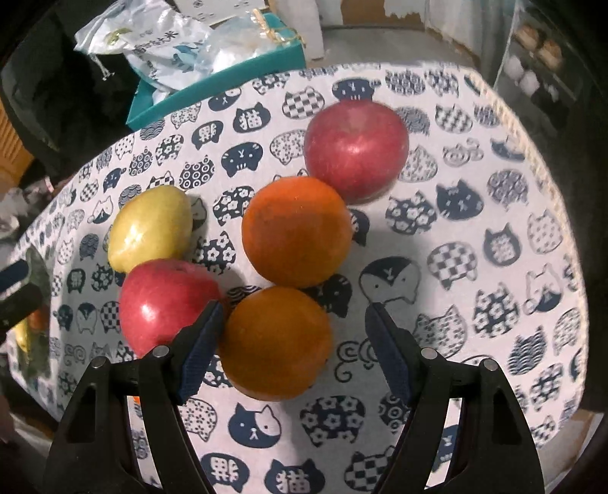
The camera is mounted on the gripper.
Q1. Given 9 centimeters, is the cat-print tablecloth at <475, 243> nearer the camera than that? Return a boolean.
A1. False

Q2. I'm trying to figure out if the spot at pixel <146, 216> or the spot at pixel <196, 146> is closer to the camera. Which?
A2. spot at pixel <146, 216>

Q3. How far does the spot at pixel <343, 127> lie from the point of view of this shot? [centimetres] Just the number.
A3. 12.4

